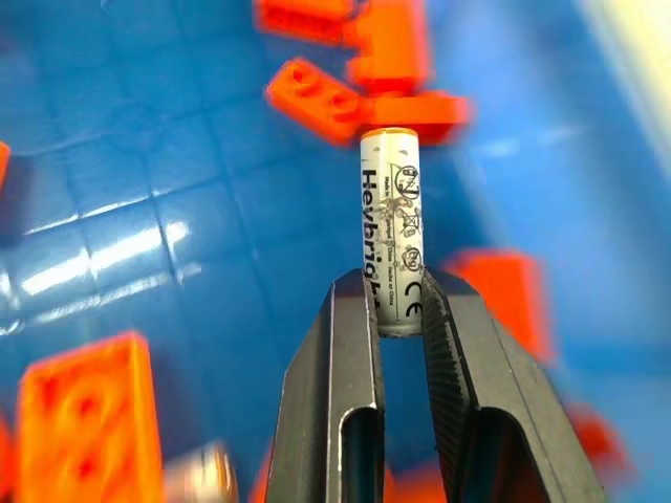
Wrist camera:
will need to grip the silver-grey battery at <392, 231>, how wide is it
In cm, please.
I'd put it at 1.4 cm.
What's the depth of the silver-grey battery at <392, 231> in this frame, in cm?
Roughly 9.3 cm.
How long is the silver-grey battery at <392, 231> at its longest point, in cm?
It comes to about 4.8 cm.
